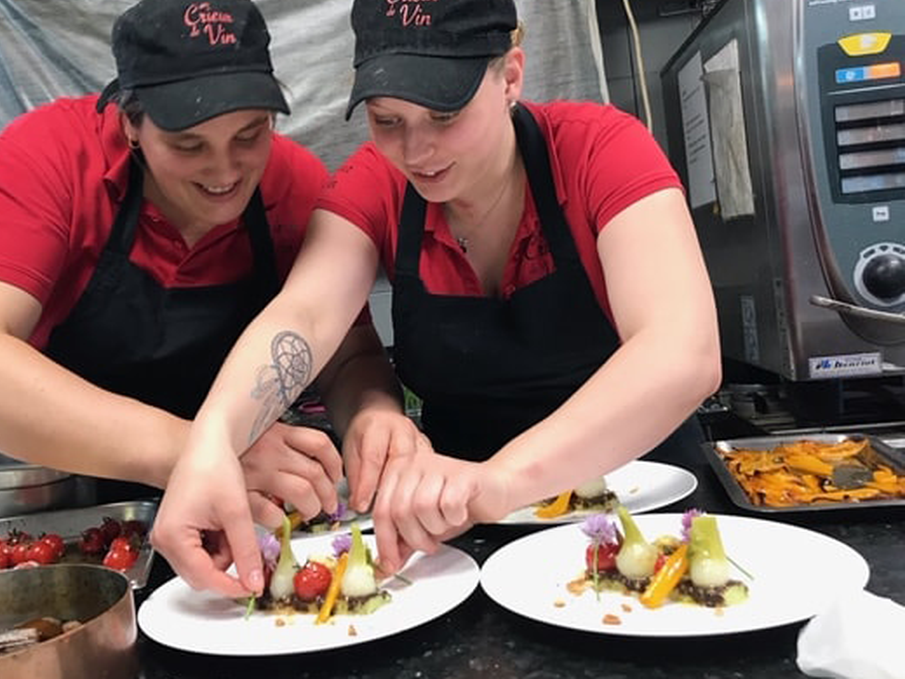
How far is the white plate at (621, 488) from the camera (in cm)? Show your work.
Edge pixels: (497, 523), (698, 483)
Real span ≈ 30.2 cm
Span in pixels = √((698 − 497)² + (523 − 483)²) = 205 px
Focal length ≈ 880 px
Distance from the camera = focal length × real span / span in pixels = 880 × 30.2 / 205 = 129.6 cm
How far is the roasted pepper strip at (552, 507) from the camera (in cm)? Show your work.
Edge pixels: (535, 515), (573, 496)
Real span ≈ 5.8 cm
Span in pixels = √((573 − 535)² + (515 − 496)²) = 42 px
Distance from the camera = focal length × real span / span in pixels = 880 × 5.8 / 42 = 121.5 cm
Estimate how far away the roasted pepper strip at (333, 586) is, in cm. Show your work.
Edge pixels: (345, 553), (322, 623)
Real span ≈ 8.3 cm
Span in pixels = √((345 − 322)² + (623 − 553)²) = 74 px
Distance from the camera = focal length × real span / span in pixels = 880 × 8.3 / 74 = 98.7 cm
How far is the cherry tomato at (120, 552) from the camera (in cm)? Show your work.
Edge pixels: (130, 539), (114, 570)
Real span ≈ 5.0 cm
Span in pixels = √((130 − 114)² + (570 − 539)²) = 35 px
Distance from the camera = focal length × real span / span in pixels = 880 × 5.0 / 35 = 125.7 cm
